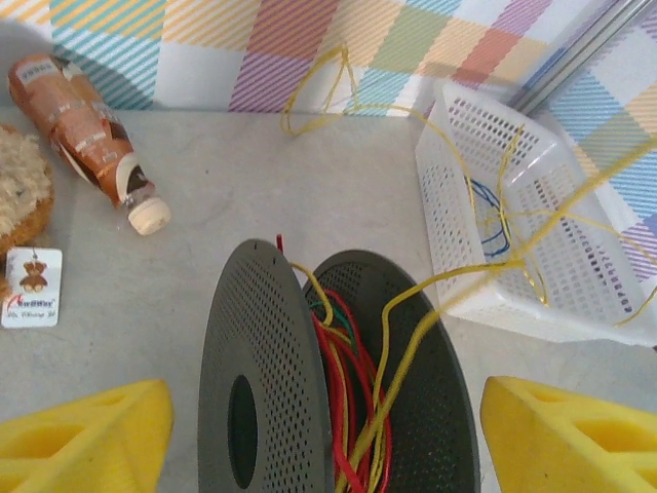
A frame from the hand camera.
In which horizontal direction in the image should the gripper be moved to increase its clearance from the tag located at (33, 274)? Right
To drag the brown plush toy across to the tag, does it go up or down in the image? Down
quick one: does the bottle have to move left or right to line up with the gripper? Right
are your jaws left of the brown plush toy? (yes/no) No
